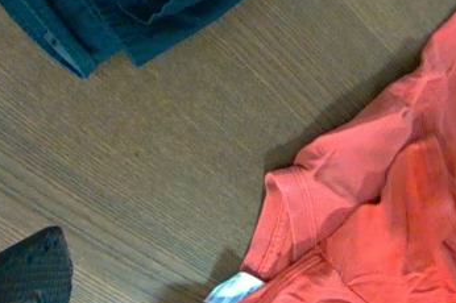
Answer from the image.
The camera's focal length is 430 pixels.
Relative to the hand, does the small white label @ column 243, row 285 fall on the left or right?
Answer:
Left, judging by the image.
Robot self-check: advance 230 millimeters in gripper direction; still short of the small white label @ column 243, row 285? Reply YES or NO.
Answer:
NO
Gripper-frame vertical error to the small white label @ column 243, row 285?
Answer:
Go 195 millimeters down.
